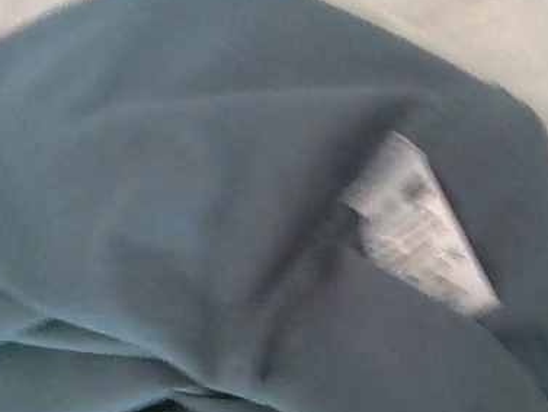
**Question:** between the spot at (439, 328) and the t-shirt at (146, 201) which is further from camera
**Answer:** My answer is the t-shirt at (146, 201).

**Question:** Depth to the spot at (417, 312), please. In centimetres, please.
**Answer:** I'd estimate 15.9 centimetres.

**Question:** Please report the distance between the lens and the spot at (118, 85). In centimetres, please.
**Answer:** That's 21.4 centimetres.

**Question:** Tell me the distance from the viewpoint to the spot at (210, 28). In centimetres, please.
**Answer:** Estimated at 21.4 centimetres.

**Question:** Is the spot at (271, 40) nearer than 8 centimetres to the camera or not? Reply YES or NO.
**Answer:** NO

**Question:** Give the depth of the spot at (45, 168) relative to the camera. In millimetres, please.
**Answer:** Approximately 208 millimetres.

